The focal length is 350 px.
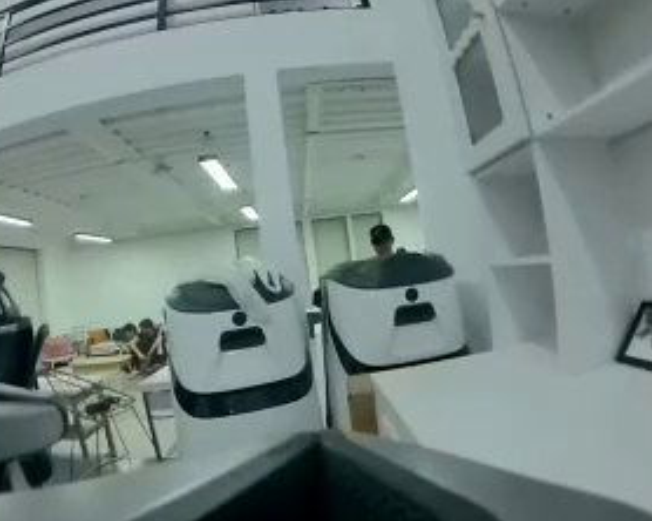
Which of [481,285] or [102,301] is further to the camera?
[102,301]

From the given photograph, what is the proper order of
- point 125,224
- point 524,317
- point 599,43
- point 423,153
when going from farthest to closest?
1. point 125,224
2. point 423,153
3. point 524,317
4. point 599,43

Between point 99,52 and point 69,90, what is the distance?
339 mm

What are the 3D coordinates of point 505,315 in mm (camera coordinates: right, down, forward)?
(498, 154, 921)

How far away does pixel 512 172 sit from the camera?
890 mm

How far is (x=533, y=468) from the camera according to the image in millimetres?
382

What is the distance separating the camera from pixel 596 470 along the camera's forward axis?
1.106 feet

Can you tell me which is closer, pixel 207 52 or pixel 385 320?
pixel 385 320

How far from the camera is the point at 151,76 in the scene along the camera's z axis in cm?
202.8

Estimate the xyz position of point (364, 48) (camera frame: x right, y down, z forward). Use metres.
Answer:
(0.266, -1.422, 2.151)

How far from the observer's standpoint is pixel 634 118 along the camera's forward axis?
0.546m

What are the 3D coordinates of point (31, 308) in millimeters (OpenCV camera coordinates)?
(-4971, 835, 4902)

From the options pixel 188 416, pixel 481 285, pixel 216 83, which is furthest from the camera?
pixel 216 83

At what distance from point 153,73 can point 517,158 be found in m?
2.262

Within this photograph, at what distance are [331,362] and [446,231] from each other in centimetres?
87.0

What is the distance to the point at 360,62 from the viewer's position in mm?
2148

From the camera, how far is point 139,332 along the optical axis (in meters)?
5.104

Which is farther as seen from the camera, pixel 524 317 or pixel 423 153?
pixel 423 153

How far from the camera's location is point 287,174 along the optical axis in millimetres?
2097

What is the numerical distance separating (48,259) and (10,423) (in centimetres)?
662.8

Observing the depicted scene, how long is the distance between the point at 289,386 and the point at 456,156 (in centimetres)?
121.9

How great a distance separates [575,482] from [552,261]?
461mm

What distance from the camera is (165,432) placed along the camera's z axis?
7.682 feet
